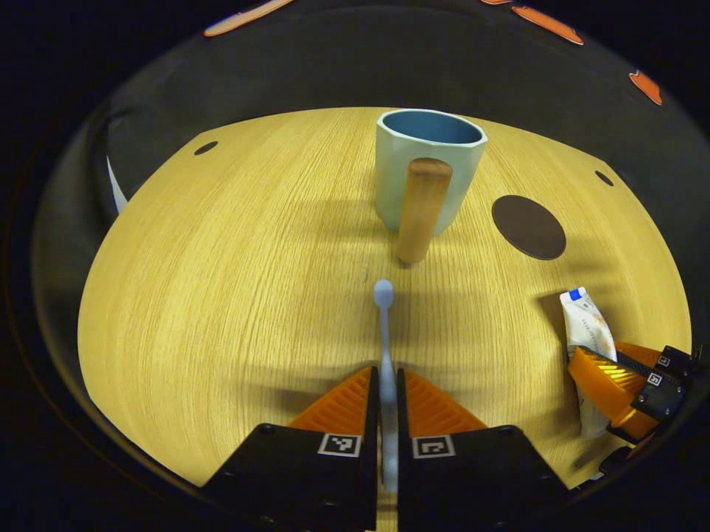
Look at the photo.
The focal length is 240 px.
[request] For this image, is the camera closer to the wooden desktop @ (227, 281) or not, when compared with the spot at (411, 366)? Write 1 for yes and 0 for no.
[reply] 0
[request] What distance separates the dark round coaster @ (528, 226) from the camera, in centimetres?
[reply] about 18.6 centimetres
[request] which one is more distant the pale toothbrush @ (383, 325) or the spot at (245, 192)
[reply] the spot at (245, 192)
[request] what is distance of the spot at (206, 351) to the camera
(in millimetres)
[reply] about 154 millimetres
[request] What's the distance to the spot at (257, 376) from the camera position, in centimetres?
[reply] about 14.3 centimetres
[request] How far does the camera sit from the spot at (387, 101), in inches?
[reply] about 15.1 inches
